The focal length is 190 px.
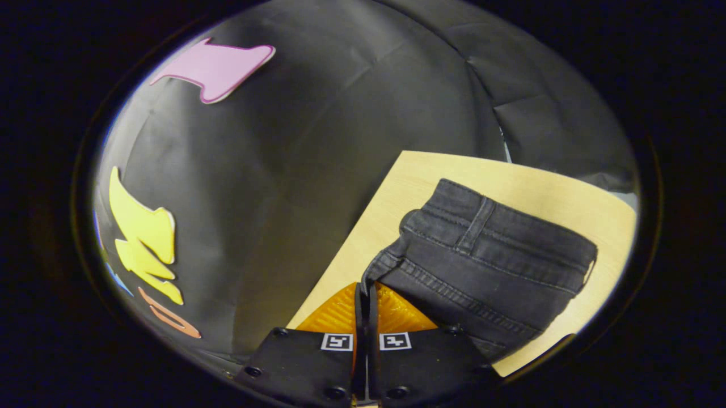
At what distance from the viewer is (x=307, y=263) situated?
0.40 meters

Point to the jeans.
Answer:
(488, 266)

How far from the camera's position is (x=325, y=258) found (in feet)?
1.38

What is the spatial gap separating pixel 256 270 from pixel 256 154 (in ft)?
0.92

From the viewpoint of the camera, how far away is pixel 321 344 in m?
0.05

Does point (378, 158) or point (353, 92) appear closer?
point (353, 92)

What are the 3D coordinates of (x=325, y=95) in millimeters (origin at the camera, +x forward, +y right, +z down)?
(286, -76, -252)

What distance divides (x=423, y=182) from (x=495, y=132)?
16.96 inches

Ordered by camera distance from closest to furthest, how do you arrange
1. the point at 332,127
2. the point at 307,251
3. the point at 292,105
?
the point at 292,105 < the point at 332,127 < the point at 307,251

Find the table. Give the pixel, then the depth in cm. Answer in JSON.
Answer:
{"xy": [409, 175], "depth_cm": 36.6}

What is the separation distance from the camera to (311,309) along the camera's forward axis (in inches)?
15.99

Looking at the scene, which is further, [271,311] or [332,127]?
[271,311]

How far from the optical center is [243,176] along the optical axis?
265mm

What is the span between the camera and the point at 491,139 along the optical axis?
0.45 metres

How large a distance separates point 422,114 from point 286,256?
0.49 metres

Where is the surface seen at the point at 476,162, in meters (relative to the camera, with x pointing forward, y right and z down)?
(0.244, 0.180, -0.084)

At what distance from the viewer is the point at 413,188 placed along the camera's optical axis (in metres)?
0.34

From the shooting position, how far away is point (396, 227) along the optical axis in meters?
0.32

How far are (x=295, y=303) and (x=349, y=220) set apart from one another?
0.32m
